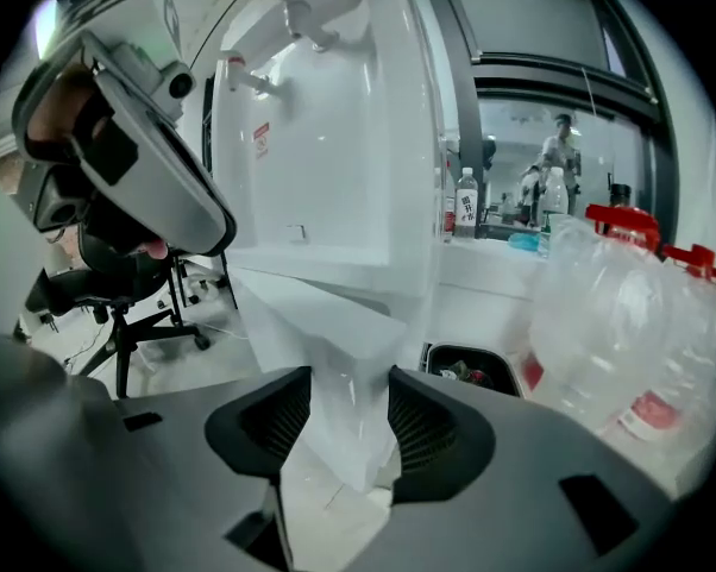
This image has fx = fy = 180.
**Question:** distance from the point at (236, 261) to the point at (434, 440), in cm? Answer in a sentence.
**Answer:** The distance of the point at (236, 261) from the point at (434, 440) is about 28.5 cm.

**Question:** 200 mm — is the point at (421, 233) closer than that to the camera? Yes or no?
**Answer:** Yes.

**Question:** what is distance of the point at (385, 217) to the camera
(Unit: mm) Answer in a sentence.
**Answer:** The camera is separated from the point at (385, 217) by 135 mm.

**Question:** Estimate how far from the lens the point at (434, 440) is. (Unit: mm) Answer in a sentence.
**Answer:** The point at (434, 440) is at a depth of 52 mm.

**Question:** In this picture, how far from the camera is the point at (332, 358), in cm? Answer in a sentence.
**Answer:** The point at (332, 358) lies at roughly 9.1 cm from the camera.

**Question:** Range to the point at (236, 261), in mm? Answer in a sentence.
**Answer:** Seen from the camera, the point at (236, 261) lies at a depth of 226 mm.

